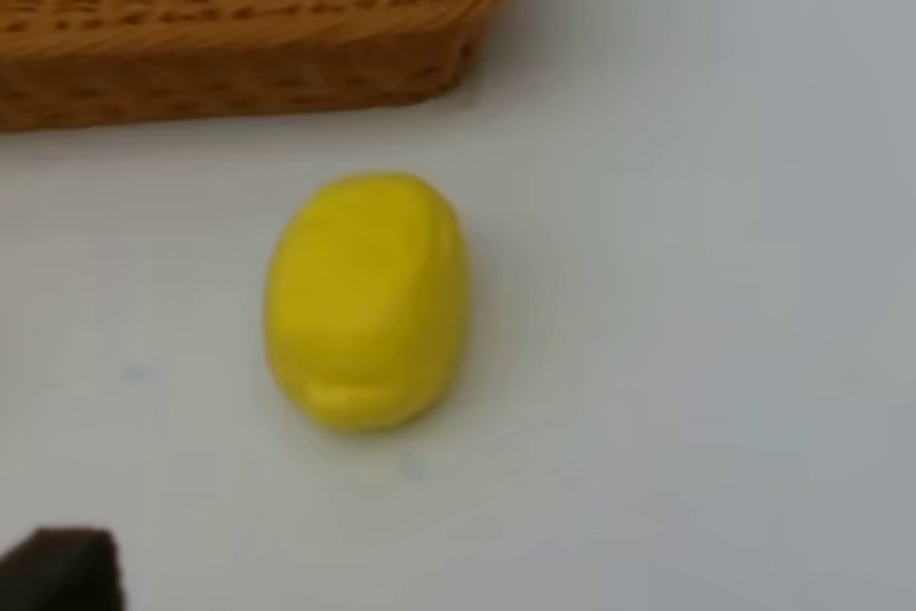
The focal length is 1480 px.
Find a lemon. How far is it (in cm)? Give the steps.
Location: (370, 299)
Edge pixels: (366, 173), (366, 432)
Size in pixels = 432 - 173 = 259 px
Actual size ≈ 7.9 cm
Distance = focal length × actual size / size in pixels = 1480 × 7.9 / 259 = 45.1 cm
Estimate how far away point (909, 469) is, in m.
0.433
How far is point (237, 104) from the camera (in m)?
0.546
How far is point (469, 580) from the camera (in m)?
0.420
